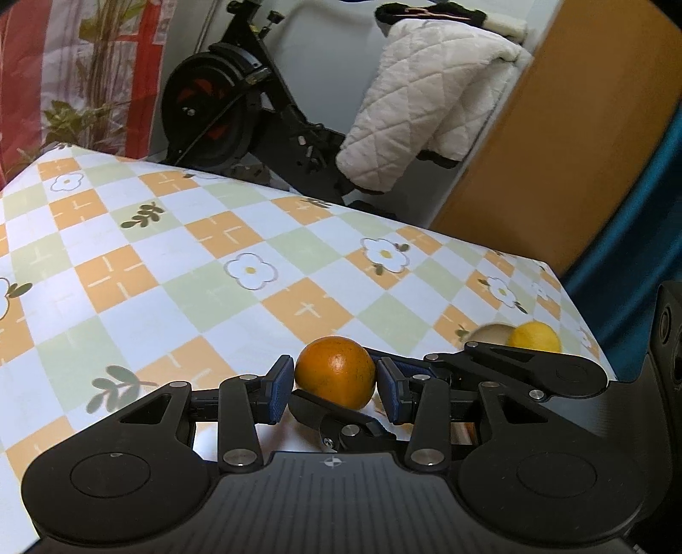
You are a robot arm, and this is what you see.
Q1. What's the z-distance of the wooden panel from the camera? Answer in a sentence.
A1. Seen from the camera, the wooden panel lies at a depth of 44.4 cm.

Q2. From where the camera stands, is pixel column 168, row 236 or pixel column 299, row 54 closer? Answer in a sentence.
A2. Comparing how far pixel column 168, row 236 and pixel column 299, row 54 are from the camera, the nearer is pixel column 168, row 236.

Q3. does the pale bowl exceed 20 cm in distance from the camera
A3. Yep.

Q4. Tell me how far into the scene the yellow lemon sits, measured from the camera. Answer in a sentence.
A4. The yellow lemon has a depth from the camera of 25.0 cm.

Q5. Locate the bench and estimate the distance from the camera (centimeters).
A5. I can't tell, because I don't see any bench.

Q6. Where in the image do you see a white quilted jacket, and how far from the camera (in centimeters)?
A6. column 431, row 98, 57.3 cm

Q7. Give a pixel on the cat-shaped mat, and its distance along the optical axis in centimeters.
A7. I can't find the cat-shaped mat in this picture.

